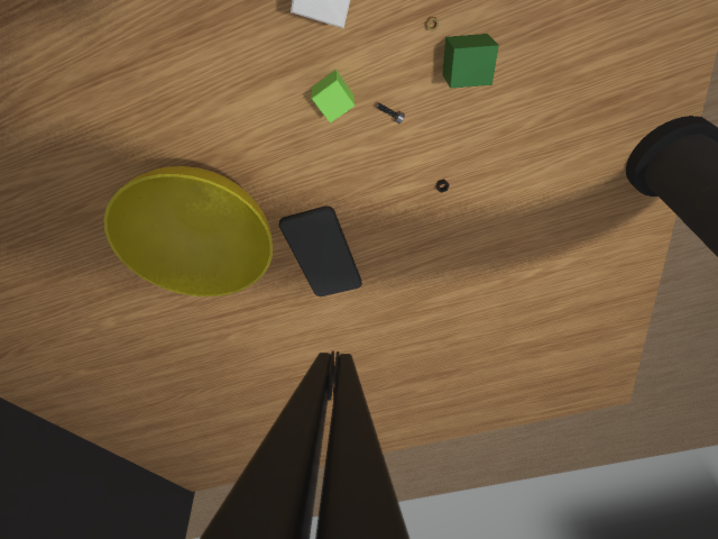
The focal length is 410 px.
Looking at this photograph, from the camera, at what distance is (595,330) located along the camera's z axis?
69.8 centimetres

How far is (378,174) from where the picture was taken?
0.46 m

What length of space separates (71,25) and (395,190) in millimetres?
331

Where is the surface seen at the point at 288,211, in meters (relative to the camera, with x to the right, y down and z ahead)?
(-0.083, -0.068, 0.488)

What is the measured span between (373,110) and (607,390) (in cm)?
77.8

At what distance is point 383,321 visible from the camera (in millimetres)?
646

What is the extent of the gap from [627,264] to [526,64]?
35.4cm

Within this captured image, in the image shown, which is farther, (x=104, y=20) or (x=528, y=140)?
(x=528, y=140)

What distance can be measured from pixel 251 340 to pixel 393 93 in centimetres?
43.5

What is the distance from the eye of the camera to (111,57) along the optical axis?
0.36 m

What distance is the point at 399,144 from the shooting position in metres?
0.44

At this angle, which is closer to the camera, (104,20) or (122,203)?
(104,20)

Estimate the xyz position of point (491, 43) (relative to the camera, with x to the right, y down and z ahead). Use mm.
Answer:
(112, -190, 348)

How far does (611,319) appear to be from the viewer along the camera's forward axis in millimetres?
679

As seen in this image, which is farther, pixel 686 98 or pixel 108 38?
pixel 686 98

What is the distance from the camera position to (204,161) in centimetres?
43.6

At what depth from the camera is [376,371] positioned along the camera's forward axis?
0.74 m
